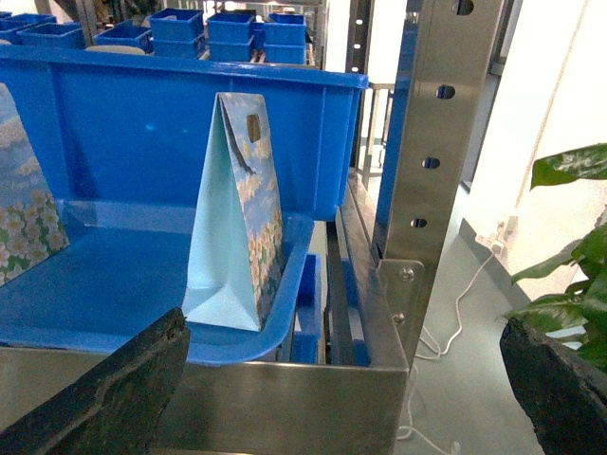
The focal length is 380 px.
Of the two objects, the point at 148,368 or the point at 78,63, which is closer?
the point at 148,368

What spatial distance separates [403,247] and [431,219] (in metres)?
0.032

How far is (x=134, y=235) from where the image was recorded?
420 millimetres

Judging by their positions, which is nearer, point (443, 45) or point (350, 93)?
point (443, 45)

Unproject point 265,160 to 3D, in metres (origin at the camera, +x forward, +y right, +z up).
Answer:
(0.298, -0.036, 0.059)

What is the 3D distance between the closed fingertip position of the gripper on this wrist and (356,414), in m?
0.139

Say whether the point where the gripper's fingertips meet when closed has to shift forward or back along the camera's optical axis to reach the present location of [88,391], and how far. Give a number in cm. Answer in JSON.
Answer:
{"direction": "back", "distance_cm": 3.3}

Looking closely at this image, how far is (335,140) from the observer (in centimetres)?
42.8

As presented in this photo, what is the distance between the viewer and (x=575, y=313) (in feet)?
3.028

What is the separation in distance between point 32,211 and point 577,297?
1.096 meters

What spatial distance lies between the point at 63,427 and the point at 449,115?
0.264 meters

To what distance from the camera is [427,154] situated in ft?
0.896

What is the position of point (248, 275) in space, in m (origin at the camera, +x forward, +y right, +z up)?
(0.246, -0.040, -0.025)

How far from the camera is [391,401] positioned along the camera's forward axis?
21.1 cm

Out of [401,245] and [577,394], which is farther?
[401,245]

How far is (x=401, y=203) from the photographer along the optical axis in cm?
29.2

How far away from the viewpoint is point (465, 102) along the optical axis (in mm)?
254

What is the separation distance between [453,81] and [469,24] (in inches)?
1.29

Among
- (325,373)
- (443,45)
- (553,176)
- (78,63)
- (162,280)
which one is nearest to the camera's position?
(325,373)

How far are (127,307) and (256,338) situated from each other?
13.9cm

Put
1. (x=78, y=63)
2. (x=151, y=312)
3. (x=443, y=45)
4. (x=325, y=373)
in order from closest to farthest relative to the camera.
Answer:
(x=325, y=373) → (x=443, y=45) → (x=151, y=312) → (x=78, y=63)

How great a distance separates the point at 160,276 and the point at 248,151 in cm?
16.1

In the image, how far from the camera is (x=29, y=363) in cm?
21.0

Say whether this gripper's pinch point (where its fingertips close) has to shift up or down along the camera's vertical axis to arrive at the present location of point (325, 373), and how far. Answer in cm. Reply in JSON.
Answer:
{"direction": "down", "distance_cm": 5.1}

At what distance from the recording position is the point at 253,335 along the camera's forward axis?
26.0 centimetres

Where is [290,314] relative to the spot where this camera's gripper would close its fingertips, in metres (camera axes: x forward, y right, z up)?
(0.133, -0.022, -0.025)

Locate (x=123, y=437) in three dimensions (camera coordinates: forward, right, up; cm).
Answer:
(7.3, -3.6, -3.9)
